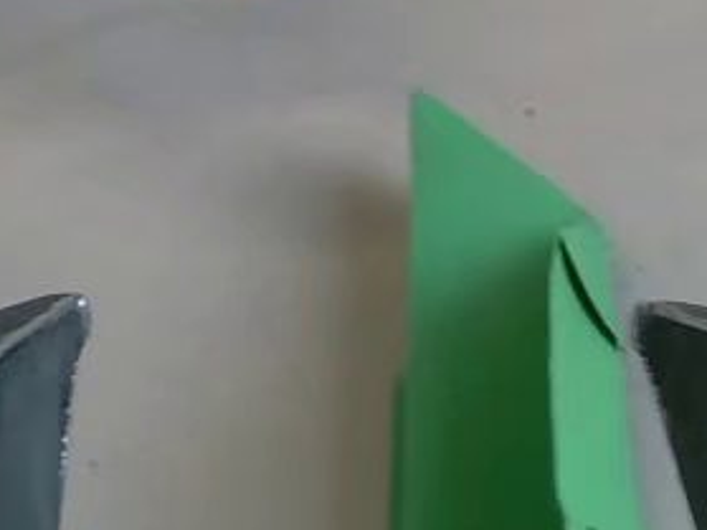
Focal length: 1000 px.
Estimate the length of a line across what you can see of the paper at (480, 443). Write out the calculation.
True size ≈ 4.0 cm
Edge pixels: (396, 443), (627, 443)
Size in the image = 627 - 396 = 231 px
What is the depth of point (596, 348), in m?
0.18
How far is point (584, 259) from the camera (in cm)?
19.0
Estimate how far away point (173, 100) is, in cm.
27.1
